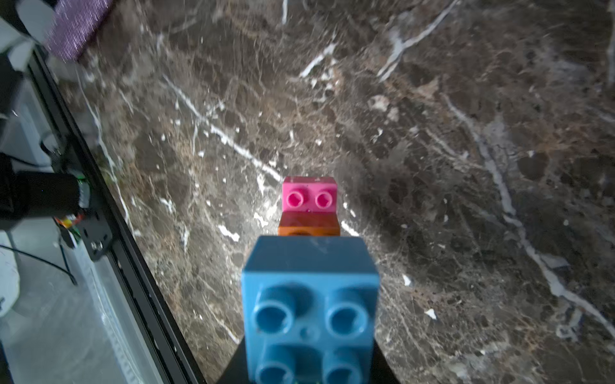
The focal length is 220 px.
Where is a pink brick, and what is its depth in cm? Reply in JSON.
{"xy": [308, 194], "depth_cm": 12.3}
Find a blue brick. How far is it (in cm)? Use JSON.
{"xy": [310, 280], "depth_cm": 5.0}
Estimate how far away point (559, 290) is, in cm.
14.1
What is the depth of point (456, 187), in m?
0.161
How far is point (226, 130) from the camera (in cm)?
24.0
